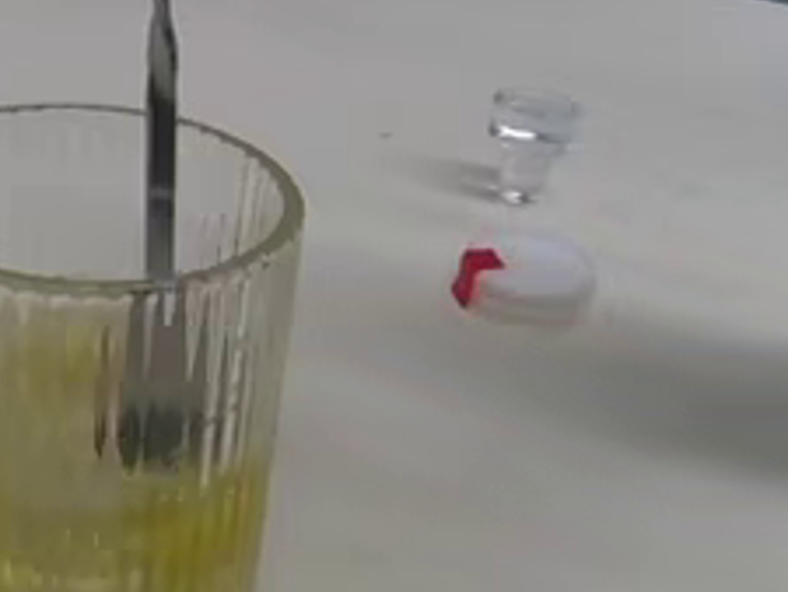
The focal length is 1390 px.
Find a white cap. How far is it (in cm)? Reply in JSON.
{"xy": [527, 274], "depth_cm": 39.5}
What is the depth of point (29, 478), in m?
0.219
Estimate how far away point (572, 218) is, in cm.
44.5
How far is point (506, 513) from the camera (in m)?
0.319
